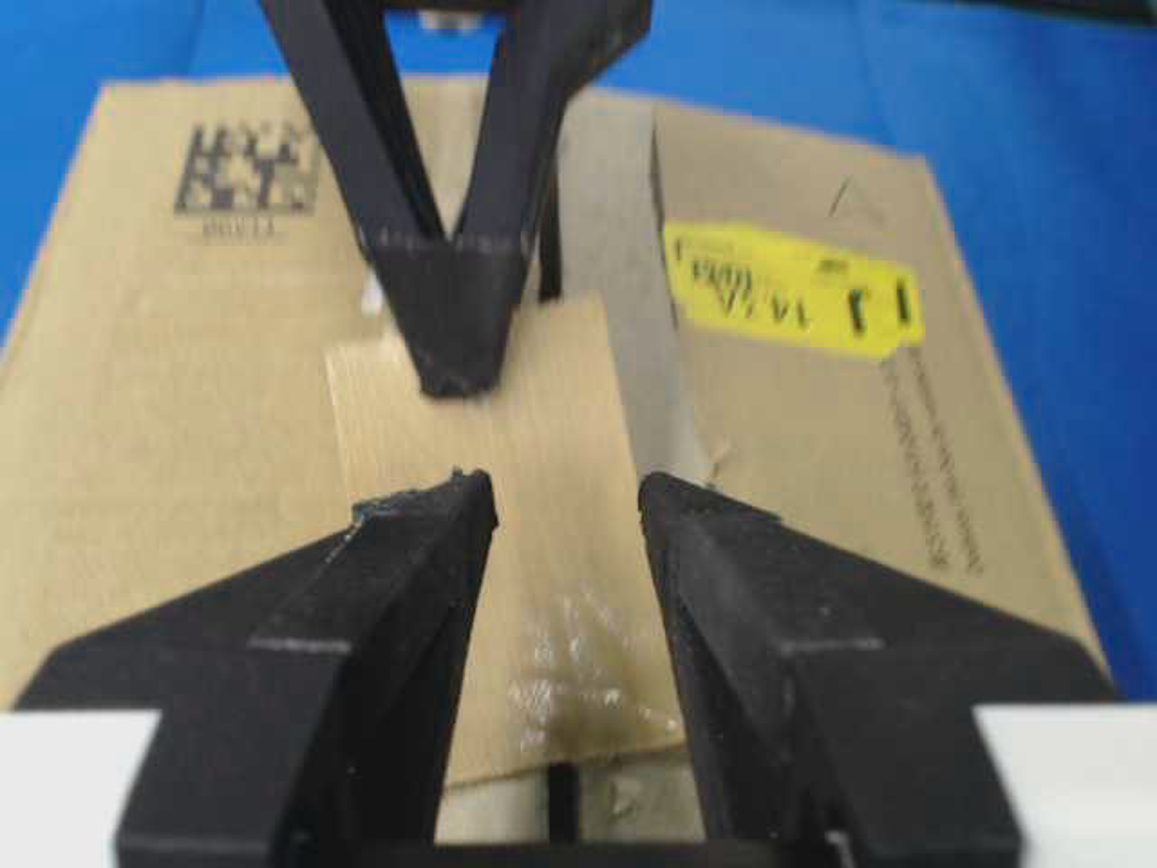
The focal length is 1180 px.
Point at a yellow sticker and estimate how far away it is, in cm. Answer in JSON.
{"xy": [785, 292], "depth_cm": 26.2}
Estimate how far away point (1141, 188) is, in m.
0.502
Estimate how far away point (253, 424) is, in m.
0.218
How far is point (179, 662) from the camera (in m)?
0.095
